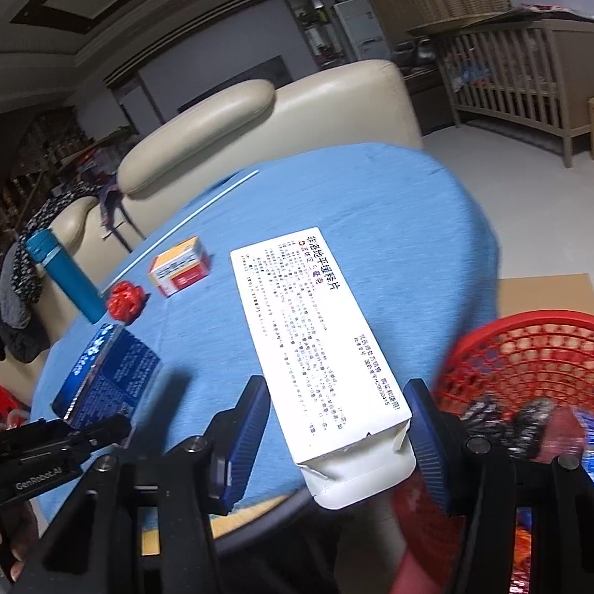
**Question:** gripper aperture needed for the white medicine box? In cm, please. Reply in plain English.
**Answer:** About 4.3 cm, judging by the image.

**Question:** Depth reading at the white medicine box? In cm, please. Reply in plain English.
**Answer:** Somewhere near 11.9 cm.

